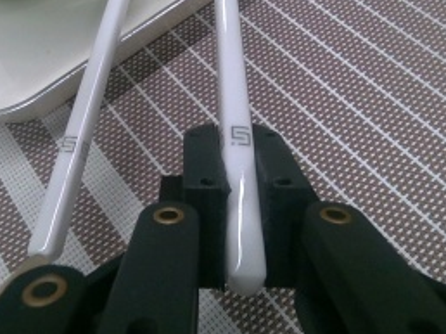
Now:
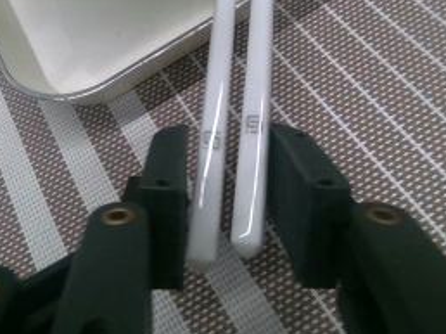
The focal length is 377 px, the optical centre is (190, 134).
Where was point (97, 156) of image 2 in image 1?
[33, 171]
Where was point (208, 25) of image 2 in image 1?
[129, 36]
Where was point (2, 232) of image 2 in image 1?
out of view
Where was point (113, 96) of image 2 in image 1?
[46, 111]
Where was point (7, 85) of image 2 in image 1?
out of view
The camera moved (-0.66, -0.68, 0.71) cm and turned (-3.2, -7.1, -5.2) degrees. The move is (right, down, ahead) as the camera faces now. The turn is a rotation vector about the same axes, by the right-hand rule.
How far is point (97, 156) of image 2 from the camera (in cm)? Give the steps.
Match in image 1: (33, 171)
Lens distortion: small
With the camera's turn undone = (33, 171) rotated by (3.2, 7.1, 5.2) degrees = (84, 137)
Shift in y = 137 − 156 = -19 px
Pixels from centre = 137 − 134 = 3 px
Depth = (focal length × move down − pixels from centre × move ahead) / shift = (377 × (-0.68) − 3 × 0.71) / (-19) = (-256.36 − 2.13) / (-19) = -258.49 / (-19) = 13.6 cm
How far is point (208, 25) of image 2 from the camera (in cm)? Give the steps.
Match in image 1: (129, 36)
Lens distortion: small
With the camera's turn undone = (129, 36) rotated by (3.2, 7.1, 5.2) degrees = (186, 11)
Shift in x = 186 − 208 = -22 px
Pixels from centre = 186 − 190 = -4 px
Depth = (focal length × move right − pixels from centre × move ahead) / shift = (377 × (-0.66) − (-4) × 0.71) / (-22) = (-248.82 − (-2.84)) / (-22) = -245.98 / (-22) = 11.2 cm
